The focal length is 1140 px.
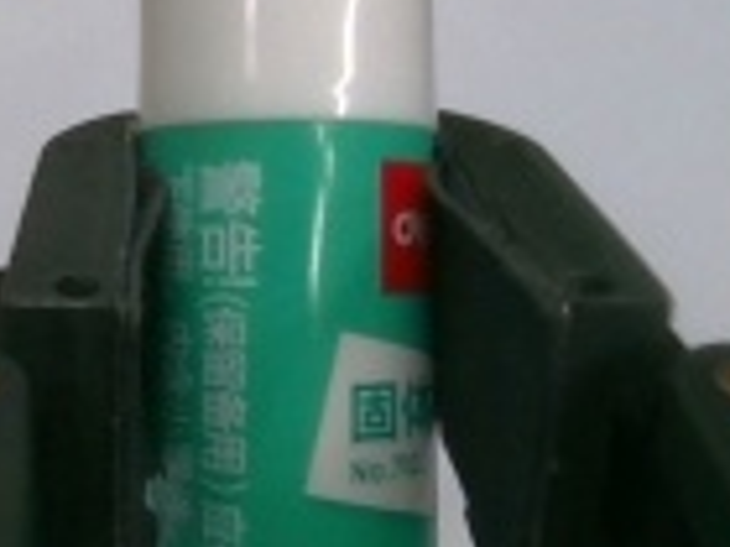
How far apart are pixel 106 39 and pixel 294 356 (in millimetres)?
238

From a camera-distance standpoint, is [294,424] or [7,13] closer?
[294,424]

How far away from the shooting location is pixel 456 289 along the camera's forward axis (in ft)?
0.270

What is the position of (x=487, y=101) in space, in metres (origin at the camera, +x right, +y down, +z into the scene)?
(0.032, -0.047, 0.313)

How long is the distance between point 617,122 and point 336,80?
9.91 inches

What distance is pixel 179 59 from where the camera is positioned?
0.079 meters

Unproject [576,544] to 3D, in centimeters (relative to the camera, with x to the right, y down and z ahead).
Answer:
(1.3, 1.7, 7.7)

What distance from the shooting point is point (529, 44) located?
0.331 meters

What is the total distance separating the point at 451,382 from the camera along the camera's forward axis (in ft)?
0.277

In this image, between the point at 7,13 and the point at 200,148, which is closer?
the point at 200,148

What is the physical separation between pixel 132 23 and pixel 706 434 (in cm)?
25.9

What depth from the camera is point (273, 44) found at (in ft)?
0.255

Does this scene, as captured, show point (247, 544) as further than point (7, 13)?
No

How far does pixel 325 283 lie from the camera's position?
0.078 m

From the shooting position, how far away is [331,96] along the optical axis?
0.257 ft

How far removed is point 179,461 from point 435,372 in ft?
0.064

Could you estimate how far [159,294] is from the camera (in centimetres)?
8.1

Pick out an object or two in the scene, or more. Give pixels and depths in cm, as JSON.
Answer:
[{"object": "green glue stick", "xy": [284, 382], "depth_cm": 7.7}]
